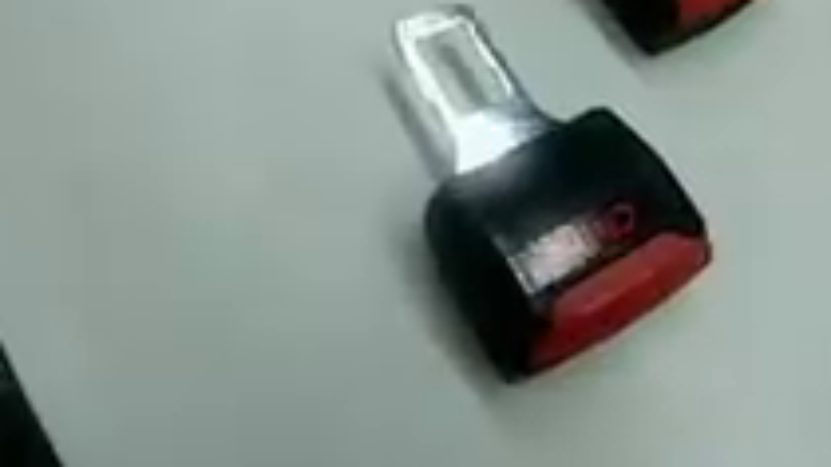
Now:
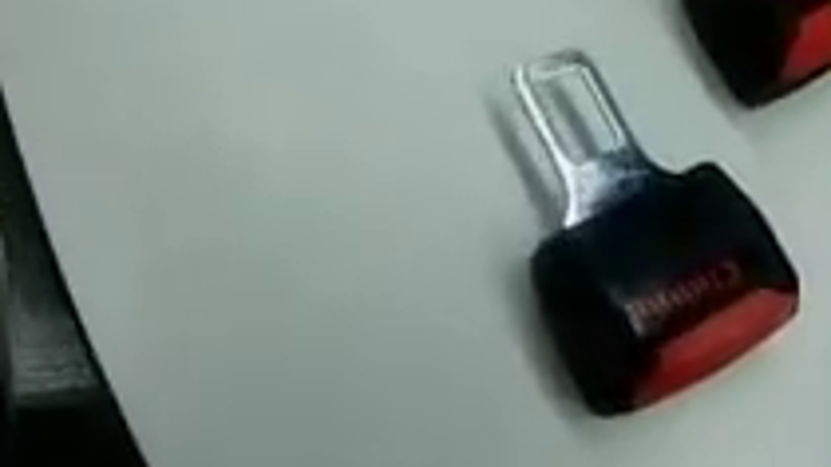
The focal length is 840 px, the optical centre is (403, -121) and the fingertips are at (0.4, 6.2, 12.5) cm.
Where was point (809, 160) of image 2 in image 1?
[724, 106]
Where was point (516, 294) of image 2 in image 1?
[409, 253]
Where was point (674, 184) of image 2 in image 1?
[564, 131]
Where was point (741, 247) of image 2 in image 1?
[639, 192]
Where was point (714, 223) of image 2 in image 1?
[609, 169]
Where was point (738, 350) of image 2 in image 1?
[647, 302]
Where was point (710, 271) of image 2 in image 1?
[606, 217]
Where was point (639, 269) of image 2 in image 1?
[529, 219]
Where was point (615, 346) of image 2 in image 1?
[512, 301]
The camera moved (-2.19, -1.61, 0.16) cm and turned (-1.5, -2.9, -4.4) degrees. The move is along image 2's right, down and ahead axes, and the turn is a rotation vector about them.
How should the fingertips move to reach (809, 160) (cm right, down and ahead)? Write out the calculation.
Same point in image 1: (724, 106)
Lens distortion: too large to triangulate
Depth by eye ≈ 21.1 cm
Right of the camera ≈ 11.6 cm
Down from the camera ≈ 8.1 cm
Offset = (right, down, depth) - fingertips = (11.6, 8.1, 21.1) - (0.4, 6.2, 12.5) = (11.2, 1.9, 8.6) cm
Between the fingers? no
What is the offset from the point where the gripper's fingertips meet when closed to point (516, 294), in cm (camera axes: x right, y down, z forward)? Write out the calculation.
Same point in image 1: (409, 253)
Lens distortion: too large to triangulate
Depth by eye ≈ 18.0 cm
Right of the camera ≈ 2.7 cm
Down from the camera ≈ 9.8 cm
Offset = (right, down, depth) - fingertips = (2.7, 9.8, 18.0) - (0.4, 6.2, 12.5) = (2.3, 3.6, 5.5) cm
Between the fingers? no
